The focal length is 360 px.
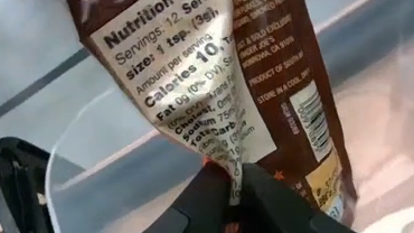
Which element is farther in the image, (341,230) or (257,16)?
(257,16)

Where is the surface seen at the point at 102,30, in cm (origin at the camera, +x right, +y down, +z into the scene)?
(-2.7, -2.2, 9.3)

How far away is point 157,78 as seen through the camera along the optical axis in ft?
0.320

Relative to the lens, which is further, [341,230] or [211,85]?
[211,85]

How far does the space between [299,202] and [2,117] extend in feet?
5.571

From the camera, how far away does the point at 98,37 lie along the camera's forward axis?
3.66 inches

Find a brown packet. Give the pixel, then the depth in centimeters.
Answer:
(208,58), 9.6 centimeters

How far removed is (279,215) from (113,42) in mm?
59

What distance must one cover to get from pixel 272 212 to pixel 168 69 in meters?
0.046

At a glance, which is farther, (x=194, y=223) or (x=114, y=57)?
(x=114, y=57)

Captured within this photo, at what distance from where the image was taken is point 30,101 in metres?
1.505

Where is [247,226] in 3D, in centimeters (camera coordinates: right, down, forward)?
(1.0, 2.8, 9.1)

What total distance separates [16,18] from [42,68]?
49.7 centimetres

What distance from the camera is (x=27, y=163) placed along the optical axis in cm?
18.5

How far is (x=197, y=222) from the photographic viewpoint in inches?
2.68

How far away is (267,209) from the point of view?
76 mm

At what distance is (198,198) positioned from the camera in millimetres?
79

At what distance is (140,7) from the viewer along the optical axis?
0.093 metres
